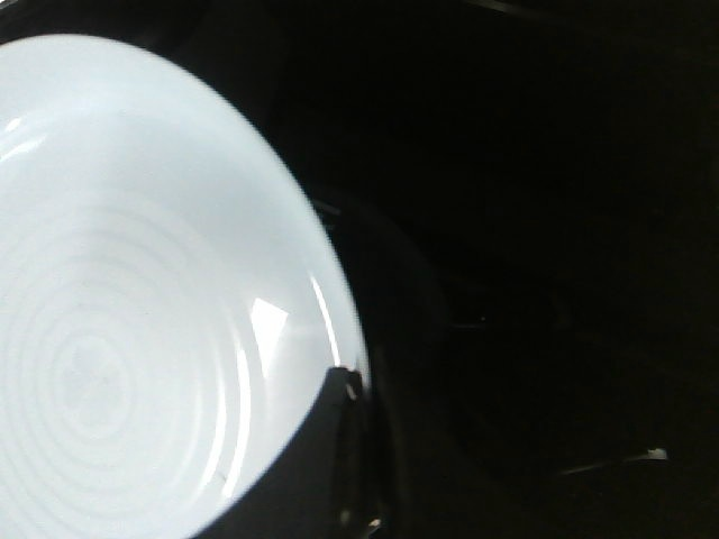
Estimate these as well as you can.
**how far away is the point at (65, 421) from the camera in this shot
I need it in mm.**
170 mm

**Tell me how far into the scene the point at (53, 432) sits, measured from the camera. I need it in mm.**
171 mm

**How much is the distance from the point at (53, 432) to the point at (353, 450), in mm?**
128 mm

